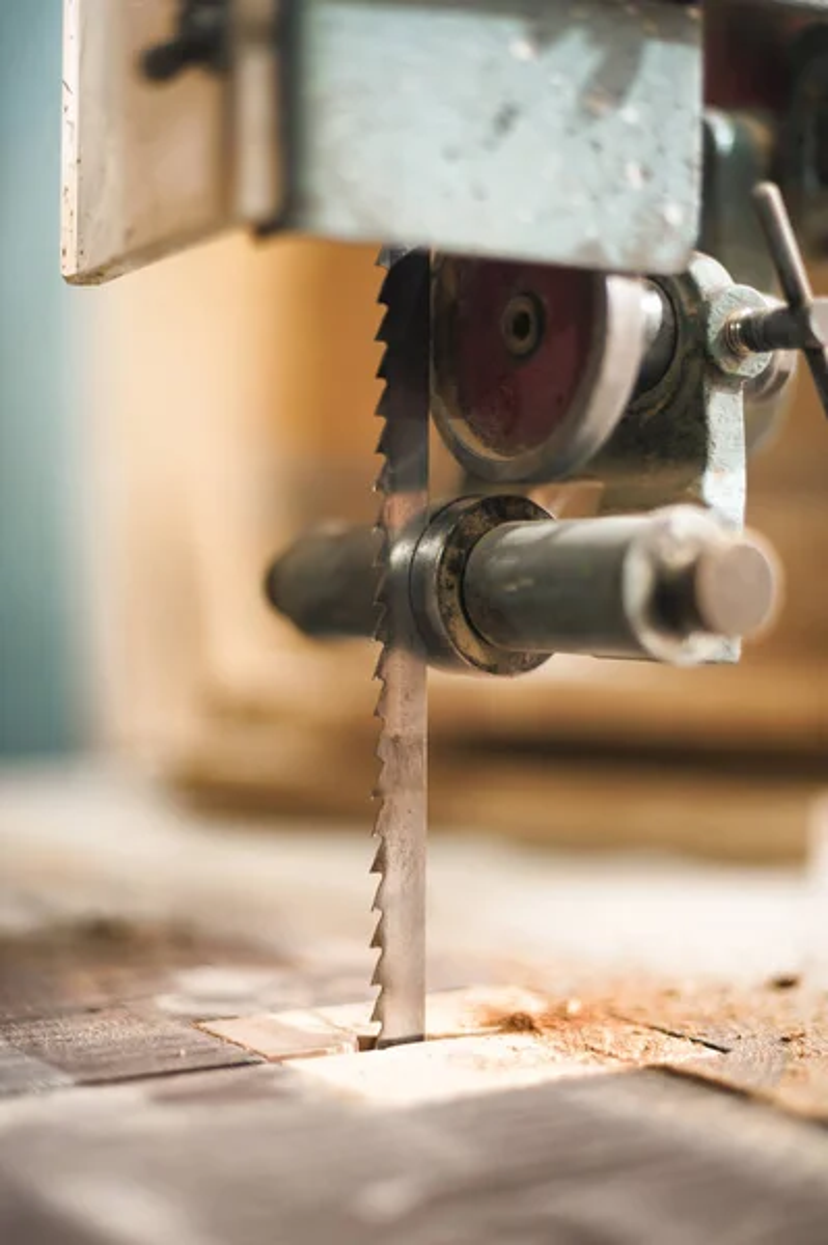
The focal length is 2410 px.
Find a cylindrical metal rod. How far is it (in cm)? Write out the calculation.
Pixel: (546, 586)
Opposite edges: (268, 582), (775, 586)
Apparent span = sqrt((775 - 268)^2 + (586 - 582)^2) = 507 px
Actual span ≈ 12.3 cm
Depth = focal length * actual span / apparent span = 2410 * 12.3 / 507 = 58.5 cm
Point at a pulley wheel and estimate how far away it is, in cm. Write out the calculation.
Pixel: (532, 364)
Opposite edges: (497, 482), (561, 268)
Apparent span = sqrt((561 - 497)^2 + (482 - 268)^2) = 223 px
Actual span ≈ 5.9 cm
Depth = focal length * actual span / apparent span = 2410 * 5.9 / 223 = 63.8 cm
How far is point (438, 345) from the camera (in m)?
0.667
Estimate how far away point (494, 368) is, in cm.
65.2
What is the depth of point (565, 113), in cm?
57.6
